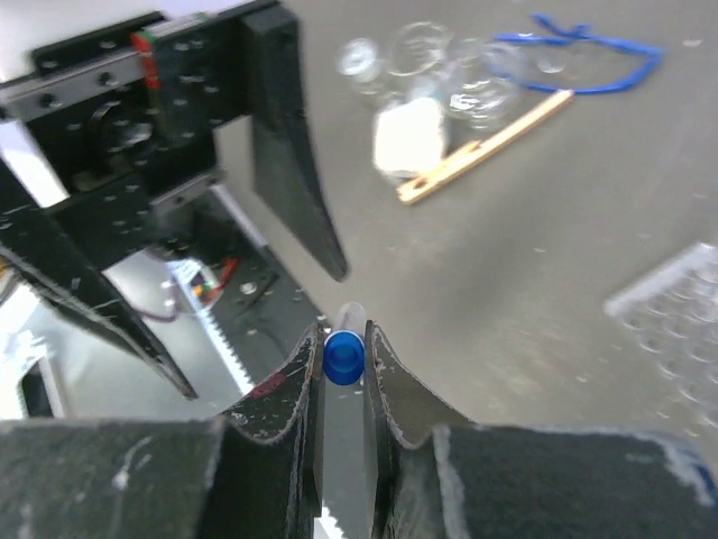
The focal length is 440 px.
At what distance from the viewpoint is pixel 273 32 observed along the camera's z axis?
16.9 cm

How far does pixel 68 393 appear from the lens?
653 mm

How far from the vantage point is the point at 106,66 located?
6.06 inches

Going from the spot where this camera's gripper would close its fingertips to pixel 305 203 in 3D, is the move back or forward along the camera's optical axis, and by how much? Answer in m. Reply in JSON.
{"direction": "forward", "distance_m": 0.063}

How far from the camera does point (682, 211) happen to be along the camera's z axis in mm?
339

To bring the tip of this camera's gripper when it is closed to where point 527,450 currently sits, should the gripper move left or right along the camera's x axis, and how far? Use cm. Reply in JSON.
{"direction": "right", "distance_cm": 1.6}

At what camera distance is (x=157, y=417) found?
55.1 centimetres

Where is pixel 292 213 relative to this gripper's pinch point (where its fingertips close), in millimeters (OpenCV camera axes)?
(-31, -51, 80)

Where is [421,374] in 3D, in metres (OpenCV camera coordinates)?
(0.058, 0.094, 0.408)

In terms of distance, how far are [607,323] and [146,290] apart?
1.874 feet

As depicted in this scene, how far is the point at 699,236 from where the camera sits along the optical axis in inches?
12.99

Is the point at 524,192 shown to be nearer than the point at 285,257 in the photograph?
Yes

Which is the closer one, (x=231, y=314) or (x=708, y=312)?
(x=708, y=312)

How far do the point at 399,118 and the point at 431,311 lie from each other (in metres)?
0.190

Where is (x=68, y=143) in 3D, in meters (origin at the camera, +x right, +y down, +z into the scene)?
(-0.113, -0.051, 0.169)

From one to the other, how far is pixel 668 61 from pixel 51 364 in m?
0.869

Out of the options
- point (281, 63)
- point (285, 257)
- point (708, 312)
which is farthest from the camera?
point (285, 257)

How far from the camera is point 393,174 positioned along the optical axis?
44.7cm

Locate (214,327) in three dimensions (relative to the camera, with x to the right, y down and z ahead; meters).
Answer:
(-0.177, 0.066, 0.539)

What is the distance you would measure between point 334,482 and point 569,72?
17.51 inches

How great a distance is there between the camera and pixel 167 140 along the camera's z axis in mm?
201

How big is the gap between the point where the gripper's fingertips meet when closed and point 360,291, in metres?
0.310

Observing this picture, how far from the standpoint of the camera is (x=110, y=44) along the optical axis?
157 millimetres

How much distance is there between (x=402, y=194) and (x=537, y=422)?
0.243 m

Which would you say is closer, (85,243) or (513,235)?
(85,243)

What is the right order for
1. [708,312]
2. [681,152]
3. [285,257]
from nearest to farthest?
[708,312]
[681,152]
[285,257]

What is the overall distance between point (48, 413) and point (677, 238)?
31.73 inches
